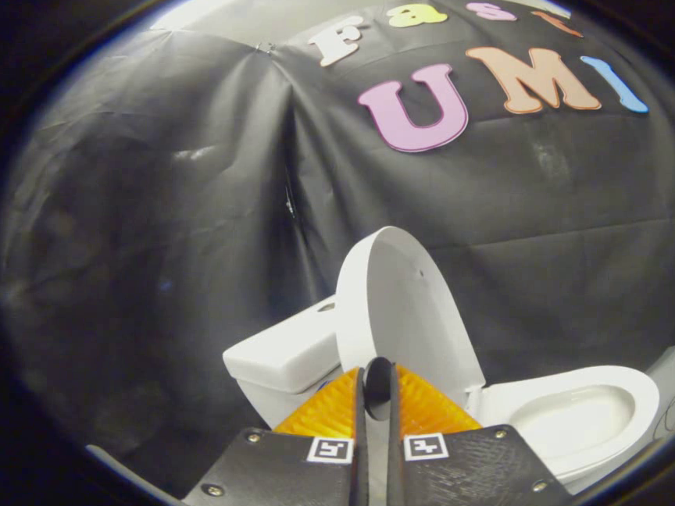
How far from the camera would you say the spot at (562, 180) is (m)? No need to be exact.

0.46 meters.

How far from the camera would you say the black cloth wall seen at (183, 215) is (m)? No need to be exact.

0.52 meters.

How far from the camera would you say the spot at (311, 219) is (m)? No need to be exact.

0.78 meters.

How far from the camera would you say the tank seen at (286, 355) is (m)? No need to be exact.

0.20 meters.

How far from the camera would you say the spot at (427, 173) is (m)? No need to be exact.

0.68 meters.

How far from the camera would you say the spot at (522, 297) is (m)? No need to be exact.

0.57 meters.

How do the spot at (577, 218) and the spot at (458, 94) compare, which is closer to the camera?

The spot at (577, 218).

